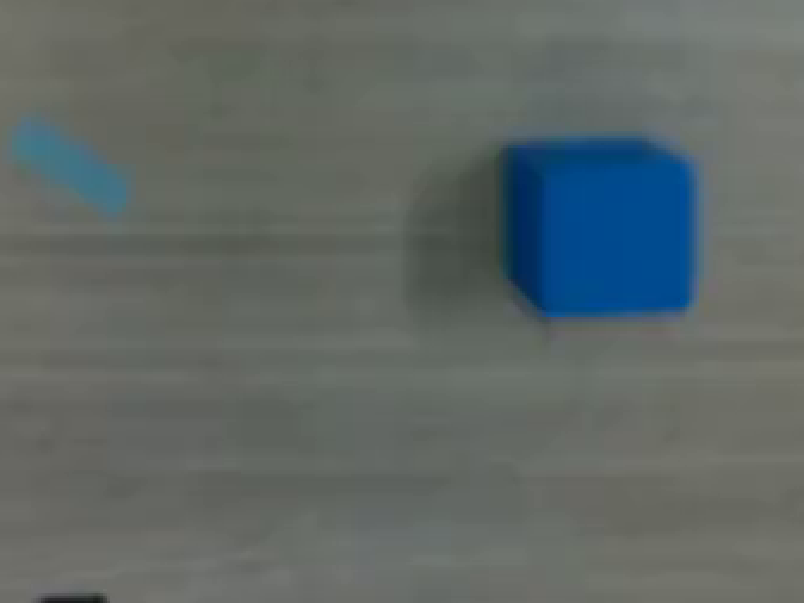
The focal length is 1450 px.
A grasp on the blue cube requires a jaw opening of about 3 centimetres.
